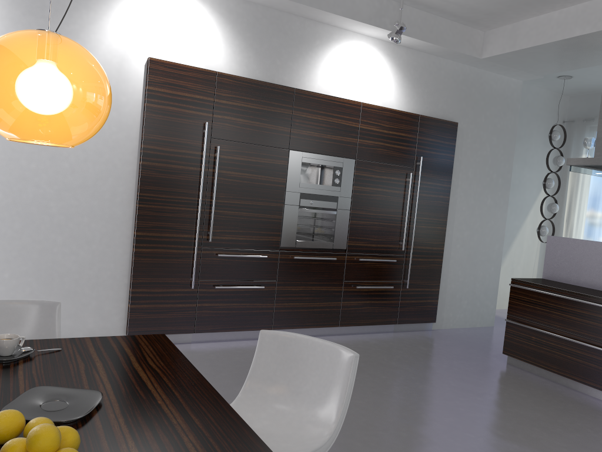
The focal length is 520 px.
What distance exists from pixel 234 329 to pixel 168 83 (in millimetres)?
2337

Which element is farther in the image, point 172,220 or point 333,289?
point 333,289

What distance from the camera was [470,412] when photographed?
382 cm

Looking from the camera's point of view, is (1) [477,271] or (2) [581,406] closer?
(2) [581,406]

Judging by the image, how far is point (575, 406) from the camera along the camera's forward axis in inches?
163

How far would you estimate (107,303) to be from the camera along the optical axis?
4.48 m

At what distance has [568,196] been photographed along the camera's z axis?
27.3 feet

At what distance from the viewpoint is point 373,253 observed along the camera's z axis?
18.8ft

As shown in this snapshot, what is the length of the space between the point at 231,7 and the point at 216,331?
2989 millimetres

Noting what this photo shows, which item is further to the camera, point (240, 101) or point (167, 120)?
point (240, 101)

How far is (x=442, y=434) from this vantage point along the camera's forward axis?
11.2 feet

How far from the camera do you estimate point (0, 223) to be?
4.04 metres

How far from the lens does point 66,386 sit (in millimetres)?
1647

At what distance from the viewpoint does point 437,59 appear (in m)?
5.98

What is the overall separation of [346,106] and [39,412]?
449 cm

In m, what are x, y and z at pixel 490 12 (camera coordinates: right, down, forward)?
(1.93, -2.17, 5.31)

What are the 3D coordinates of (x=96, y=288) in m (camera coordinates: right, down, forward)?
(-1.74, 0.53, 4.43)

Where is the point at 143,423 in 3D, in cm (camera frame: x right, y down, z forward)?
(-44, 55, 144)

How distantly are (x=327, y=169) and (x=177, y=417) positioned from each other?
4.21 m

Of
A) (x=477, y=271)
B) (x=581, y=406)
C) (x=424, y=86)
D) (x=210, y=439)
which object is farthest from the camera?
(x=477, y=271)

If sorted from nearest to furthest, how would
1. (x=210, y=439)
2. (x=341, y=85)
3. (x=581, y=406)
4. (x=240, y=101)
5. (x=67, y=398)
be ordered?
(x=210, y=439) → (x=67, y=398) → (x=581, y=406) → (x=240, y=101) → (x=341, y=85)

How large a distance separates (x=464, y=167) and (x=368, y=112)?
159cm

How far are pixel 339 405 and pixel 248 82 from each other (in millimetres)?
3436
